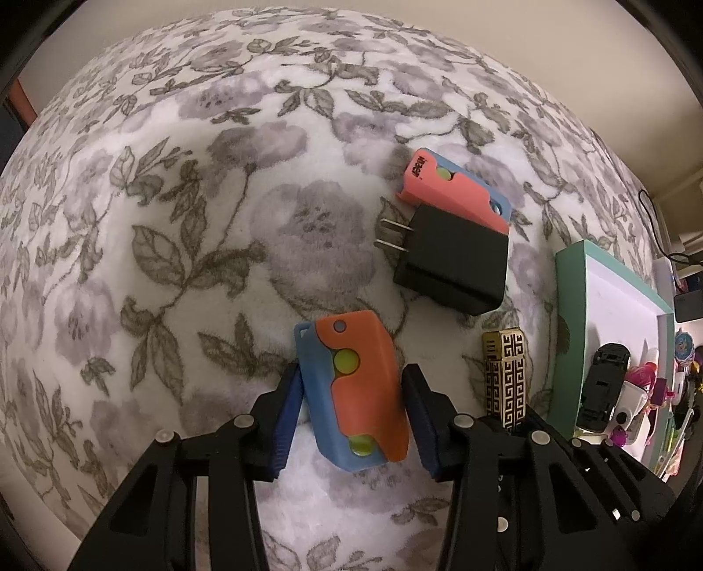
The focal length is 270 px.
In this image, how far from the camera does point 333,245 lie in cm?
14.0

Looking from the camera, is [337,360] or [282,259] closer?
[337,360]

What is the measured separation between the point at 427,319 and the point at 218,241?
0.12 metres

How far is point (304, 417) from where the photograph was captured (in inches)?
4.78

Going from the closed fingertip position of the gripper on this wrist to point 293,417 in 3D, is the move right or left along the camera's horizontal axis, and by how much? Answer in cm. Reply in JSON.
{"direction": "left", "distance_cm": 2.2}

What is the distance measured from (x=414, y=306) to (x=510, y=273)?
7.4cm

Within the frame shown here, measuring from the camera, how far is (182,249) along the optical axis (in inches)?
5.04

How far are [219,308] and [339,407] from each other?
76 mm

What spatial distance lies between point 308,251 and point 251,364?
6.4cm

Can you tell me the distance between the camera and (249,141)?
0.480 feet

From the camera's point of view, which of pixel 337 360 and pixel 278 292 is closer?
pixel 337 360

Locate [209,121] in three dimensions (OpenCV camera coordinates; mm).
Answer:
(-104, -134, 146)

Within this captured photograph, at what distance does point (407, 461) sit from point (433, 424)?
63mm

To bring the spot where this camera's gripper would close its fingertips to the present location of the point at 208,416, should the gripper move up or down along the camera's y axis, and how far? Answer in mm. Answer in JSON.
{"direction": "down", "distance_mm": 23}

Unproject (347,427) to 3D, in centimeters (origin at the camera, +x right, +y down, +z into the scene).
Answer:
(-0.1, 5.1, 10.2)

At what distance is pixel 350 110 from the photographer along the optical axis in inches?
6.32

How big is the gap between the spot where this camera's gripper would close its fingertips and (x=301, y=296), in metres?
0.04

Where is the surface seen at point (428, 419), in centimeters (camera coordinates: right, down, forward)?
(2.6, 3.9, 8.1)

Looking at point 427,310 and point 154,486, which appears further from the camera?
point 427,310

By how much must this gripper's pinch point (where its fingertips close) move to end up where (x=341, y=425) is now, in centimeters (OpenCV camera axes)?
(-0.3, 1.6, -2.8)

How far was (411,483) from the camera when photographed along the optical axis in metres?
0.12

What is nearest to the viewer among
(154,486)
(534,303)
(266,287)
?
(154,486)

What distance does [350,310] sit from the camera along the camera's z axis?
134 millimetres

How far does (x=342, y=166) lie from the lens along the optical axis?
0.492 ft

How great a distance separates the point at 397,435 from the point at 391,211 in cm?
11.7

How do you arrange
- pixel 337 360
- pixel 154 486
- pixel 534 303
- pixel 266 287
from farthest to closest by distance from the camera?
pixel 534 303
pixel 266 287
pixel 337 360
pixel 154 486

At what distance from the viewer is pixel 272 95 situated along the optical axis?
157 mm
